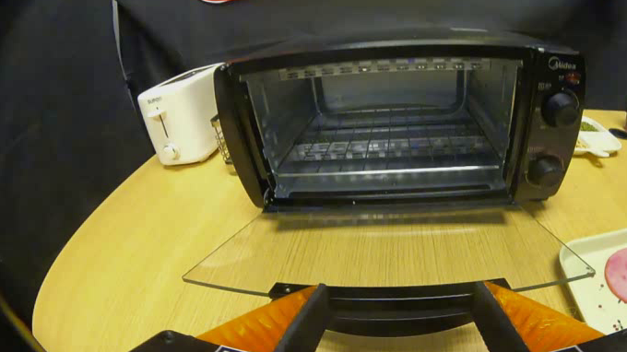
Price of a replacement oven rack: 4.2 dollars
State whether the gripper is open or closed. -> The gripper is open.
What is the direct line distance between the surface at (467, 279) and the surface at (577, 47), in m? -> About 0.684 meters.
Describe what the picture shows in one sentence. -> A gripper with orange and black fingers is at the handle of a toaster oven's lowered glass door, with a toaster and other items on the table around it.
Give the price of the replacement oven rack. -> 4.2 dollars
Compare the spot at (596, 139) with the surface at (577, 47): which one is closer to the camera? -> The spot at (596, 139).
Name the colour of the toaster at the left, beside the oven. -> White
